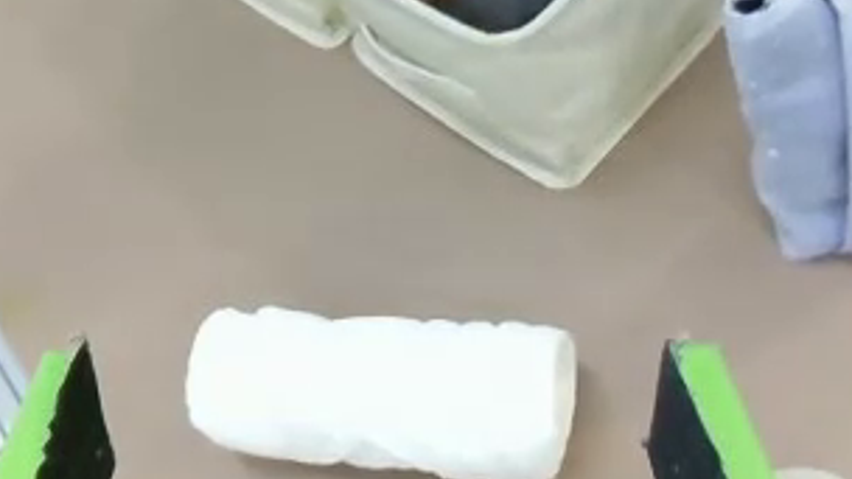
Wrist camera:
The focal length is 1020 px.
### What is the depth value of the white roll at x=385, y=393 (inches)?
19.5 in

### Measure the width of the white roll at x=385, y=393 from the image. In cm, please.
8.2 cm

